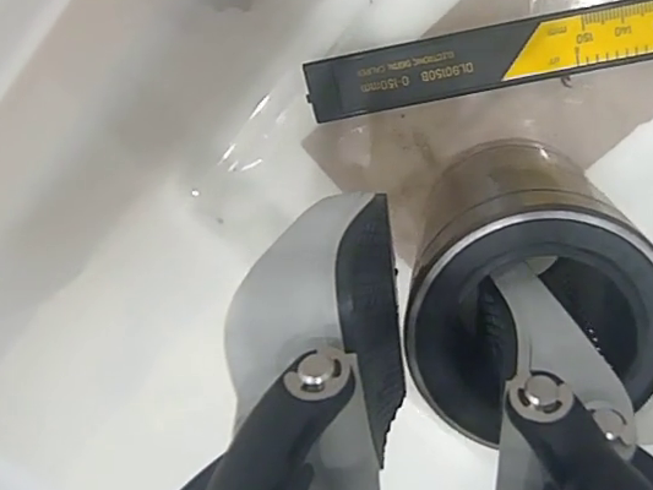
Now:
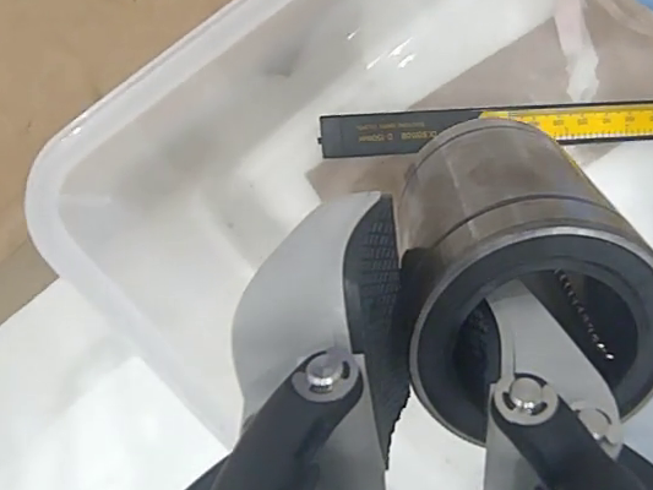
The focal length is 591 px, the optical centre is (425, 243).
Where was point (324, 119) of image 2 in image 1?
[308, 67]
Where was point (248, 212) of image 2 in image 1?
[237, 202]
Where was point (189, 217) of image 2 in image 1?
[167, 217]
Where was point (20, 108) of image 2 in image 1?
out of view
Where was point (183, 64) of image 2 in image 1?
out of view
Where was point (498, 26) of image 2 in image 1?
out of view
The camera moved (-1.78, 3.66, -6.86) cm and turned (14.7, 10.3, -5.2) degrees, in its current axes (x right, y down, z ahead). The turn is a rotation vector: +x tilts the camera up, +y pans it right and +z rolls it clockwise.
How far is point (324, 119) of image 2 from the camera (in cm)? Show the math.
In image 1: (308, 67)
Lens distortion: small
Without the rotation = (308, 67) rotated by (-14.7, -10.3, 5.2) degrees = (210, 204)
Shift in x = 210 − 324 = -114 px
Pixels from centre = 210 − 425 = -215 px
Depth = (focal length × move right − pixels from centre × move ahead) ÷ shift = (591 × (-1.78) − (-215) × (-6.86)) ÷ (-114) = (-1051.98 − 1474.9) ÷ (-114) = -2526.88 ÷ (-114) = 22.2 cm
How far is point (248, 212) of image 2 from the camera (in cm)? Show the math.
In image 1: (237, 202)
Lens distortion: small
Without the rotation = (237, 202) rotated by (-14.7, -10.3, 5.2) degrees = (106, 334)
Shift in x = 106 − 248 = -142 px
Pixels from centre = 106 − 425 = -319 px
Depth = (focal length × move right − pixels from centre × move ahead) ÷ shift = (591 × (-1.78) − (-319) × (-6.86)) ÷ (-142) = (-1051.98 − 2188.34) ÷ (-142) = -3240.32 ÷ (-142) = 22.8 cm
